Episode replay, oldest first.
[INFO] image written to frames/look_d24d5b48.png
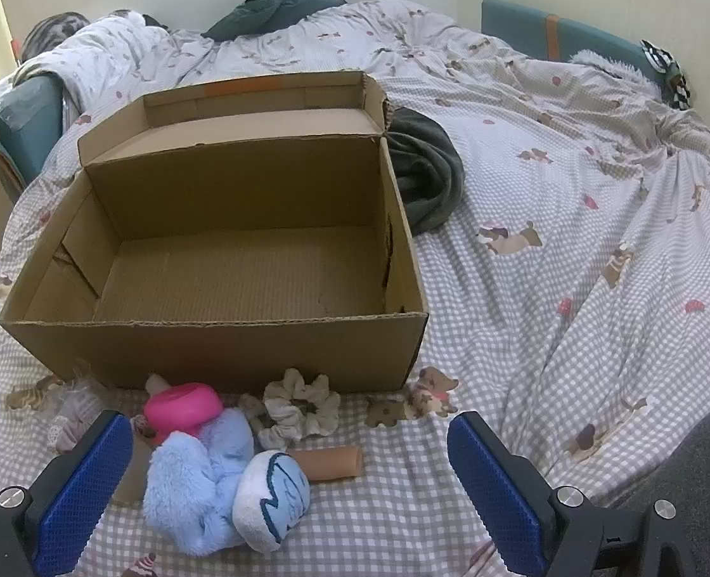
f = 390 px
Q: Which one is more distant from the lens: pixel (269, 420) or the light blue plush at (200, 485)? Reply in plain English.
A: The more distant is pixel (269, 420).
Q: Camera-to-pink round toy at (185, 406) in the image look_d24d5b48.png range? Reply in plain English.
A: 201 millimeters.
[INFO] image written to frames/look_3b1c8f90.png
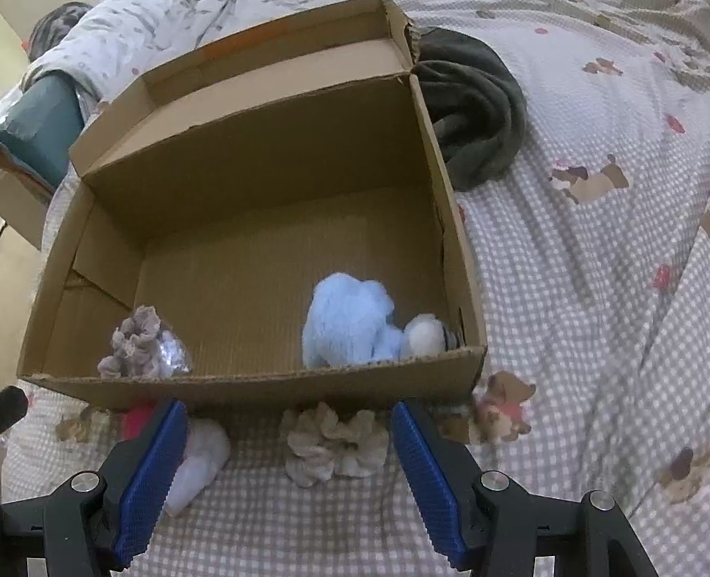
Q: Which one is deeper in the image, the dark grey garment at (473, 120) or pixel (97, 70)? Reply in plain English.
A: Pixel (97, 70) lies farther out.
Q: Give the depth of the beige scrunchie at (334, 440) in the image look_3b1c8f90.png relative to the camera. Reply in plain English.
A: Somewhere near 201 millimeters.
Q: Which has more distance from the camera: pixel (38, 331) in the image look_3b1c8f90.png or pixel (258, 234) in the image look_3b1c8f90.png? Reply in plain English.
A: Looks like pixel (258, 234) in the image look_3b1c8f90.png.
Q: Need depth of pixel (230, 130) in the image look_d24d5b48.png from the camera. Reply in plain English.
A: It's roughly 346 millimeters from the lens.
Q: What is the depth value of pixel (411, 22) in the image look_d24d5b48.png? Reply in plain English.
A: Roughly 1195 millimeters.
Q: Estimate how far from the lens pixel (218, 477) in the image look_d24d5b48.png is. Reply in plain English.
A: Roughly 178 millimeters from the viewpoint.
